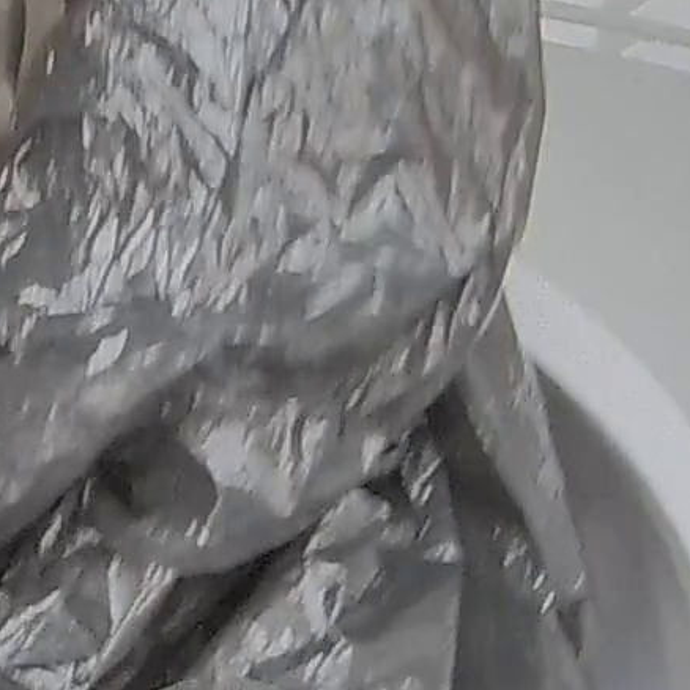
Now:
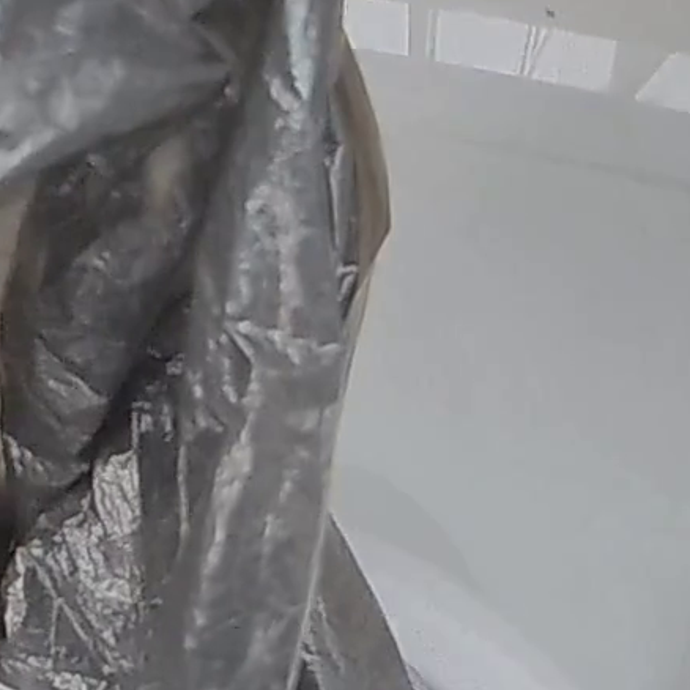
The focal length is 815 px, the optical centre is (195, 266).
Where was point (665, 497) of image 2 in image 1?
[671, 340]
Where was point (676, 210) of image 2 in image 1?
[669, 67]
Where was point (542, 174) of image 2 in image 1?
[541, 35]
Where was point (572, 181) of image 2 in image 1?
[570, 42]
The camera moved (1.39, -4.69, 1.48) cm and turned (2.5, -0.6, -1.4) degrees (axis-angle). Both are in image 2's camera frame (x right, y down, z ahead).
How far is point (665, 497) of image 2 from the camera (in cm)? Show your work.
Same point in image 1: (671, 340)
Lens distortion: too large to triangulate
Estimated depth ≈ 32.1 cm
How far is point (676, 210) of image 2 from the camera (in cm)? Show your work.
Same point in image 1: (669, 67)
Lens distortion: too large to triangulate
Estimated depth ≈ 32.8 cm
